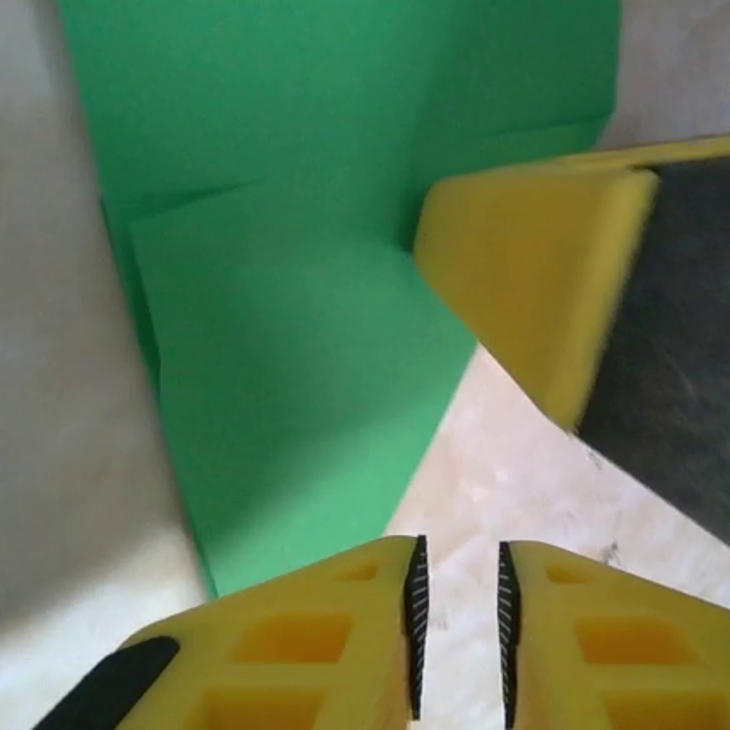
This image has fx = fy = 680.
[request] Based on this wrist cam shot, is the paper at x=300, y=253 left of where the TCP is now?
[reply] yes
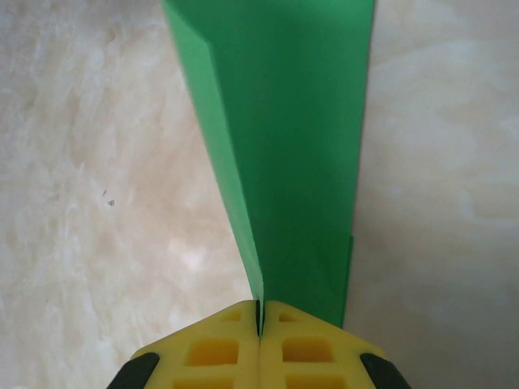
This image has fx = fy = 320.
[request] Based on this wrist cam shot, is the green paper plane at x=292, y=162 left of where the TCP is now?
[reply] no
